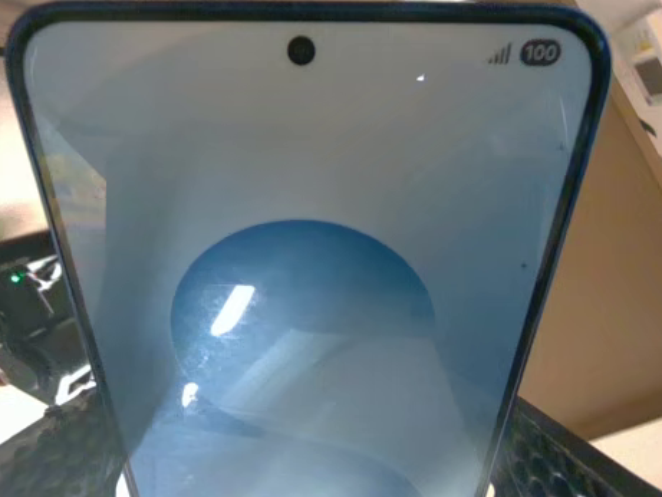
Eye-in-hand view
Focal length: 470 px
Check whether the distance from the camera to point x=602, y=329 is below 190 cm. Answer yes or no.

yes

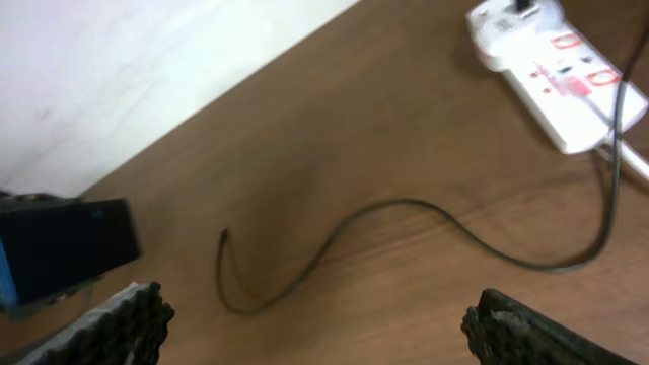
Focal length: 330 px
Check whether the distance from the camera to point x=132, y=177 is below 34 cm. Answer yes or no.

no

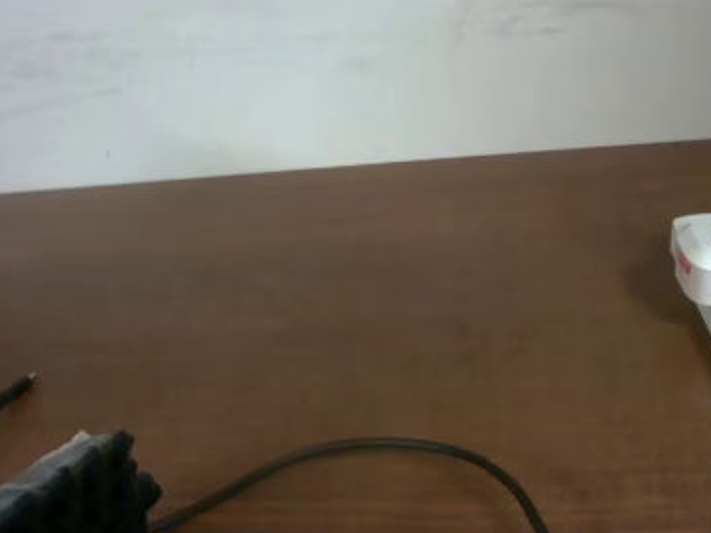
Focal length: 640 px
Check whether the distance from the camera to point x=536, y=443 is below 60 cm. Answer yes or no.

yes

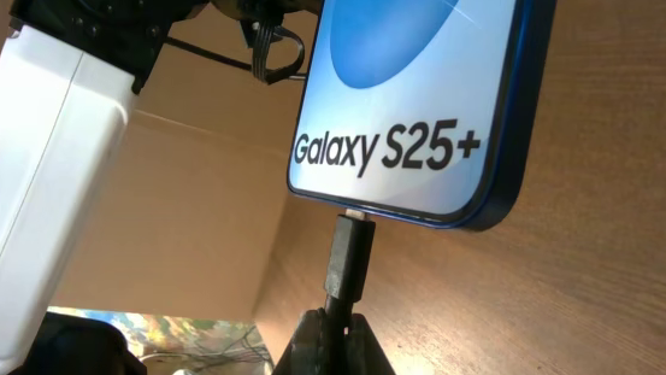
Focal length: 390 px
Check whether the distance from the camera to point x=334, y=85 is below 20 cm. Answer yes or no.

yes

